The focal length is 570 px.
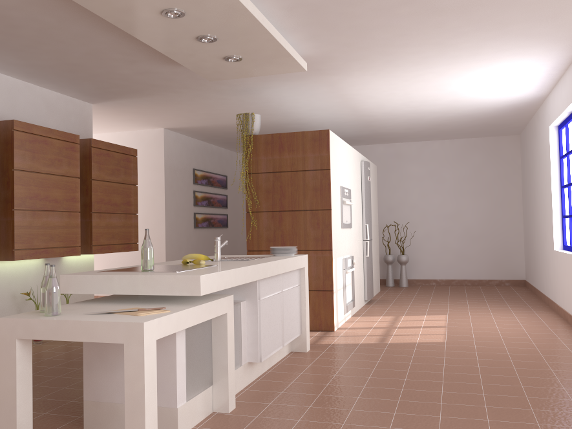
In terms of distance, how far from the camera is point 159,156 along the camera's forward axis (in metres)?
8.15

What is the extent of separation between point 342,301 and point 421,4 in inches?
128

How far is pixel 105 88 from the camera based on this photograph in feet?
19.1

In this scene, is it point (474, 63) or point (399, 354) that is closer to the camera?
point (399, 354)

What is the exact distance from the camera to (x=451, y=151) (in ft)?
32.6

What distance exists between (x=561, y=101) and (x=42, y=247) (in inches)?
208

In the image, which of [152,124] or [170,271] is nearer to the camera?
[170,271]

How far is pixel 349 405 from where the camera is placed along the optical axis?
10.9 ft

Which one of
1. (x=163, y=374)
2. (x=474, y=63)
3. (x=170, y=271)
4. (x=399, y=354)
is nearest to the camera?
(x=163, y=374)

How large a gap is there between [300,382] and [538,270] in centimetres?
539

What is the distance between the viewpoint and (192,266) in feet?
11.2

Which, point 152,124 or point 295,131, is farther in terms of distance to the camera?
point 295,131

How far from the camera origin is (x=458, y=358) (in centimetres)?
445

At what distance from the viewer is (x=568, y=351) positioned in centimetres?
461

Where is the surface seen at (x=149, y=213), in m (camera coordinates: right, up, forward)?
(-1.96, 0.01, 8.18)

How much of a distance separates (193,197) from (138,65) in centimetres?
411

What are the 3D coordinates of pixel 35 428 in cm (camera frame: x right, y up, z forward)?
(-131, -112, 298)

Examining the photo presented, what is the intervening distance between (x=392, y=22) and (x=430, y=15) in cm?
27

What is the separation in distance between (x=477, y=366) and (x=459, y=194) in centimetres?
609

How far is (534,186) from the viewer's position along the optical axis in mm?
8168

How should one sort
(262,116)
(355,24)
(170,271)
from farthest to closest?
1. (262,116)
2. (355,24)
3. (170,271)

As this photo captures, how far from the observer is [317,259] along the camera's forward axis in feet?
18.8

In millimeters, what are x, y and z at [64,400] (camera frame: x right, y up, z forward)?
(-1357, -1135, 3482)
